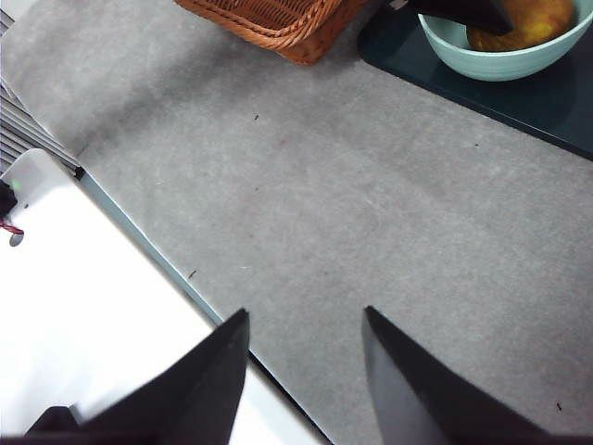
**Question:** For this image, determine the depth of point (257, 412).
(A) 29.4 centimeters (B) 17.6 centimeters
**Answer:** A

**Question:** For this image, determine the depth of point (100, 199).
(A) 21.2 centimeters (B) 43.5 centimeters
**Answer:** B

**Question:** For this image, determine the depth of point (518, 46).
(A) 18.2 centimeters (B) 45.4 centimeters (C) 11.5 centimeters (D) 28.7 centimeters
**Answer:** D

**Question:** For this image, determine the depth of point (182, 368).
(A) 2.2 centimeters (B) 17.4 centimeters (C) 4.4 centimeters (D) 8.7 centimeters
**Answer:** D

**Question:** For this image, determine the depth of point (334, 196).
(A) 66.1 centimeters (B) 33.8 centimeters
**Answer:** B

